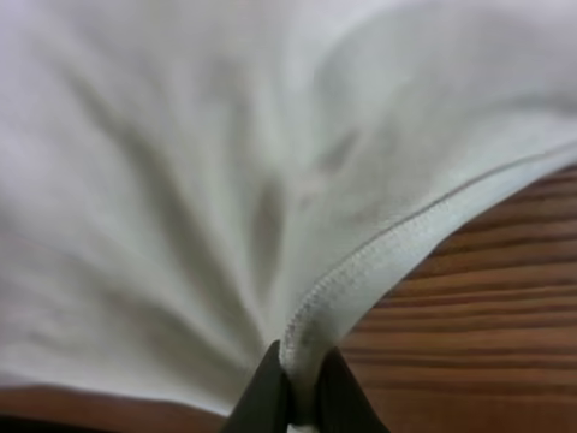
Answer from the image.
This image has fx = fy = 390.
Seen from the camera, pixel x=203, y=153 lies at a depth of 140 millimetres.
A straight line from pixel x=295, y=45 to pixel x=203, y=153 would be 53 millimetres long.
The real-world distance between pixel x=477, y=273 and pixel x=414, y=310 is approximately 31 millimetres.
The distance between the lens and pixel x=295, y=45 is 106 millimetres.
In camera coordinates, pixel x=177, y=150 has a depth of 143 millimetres.
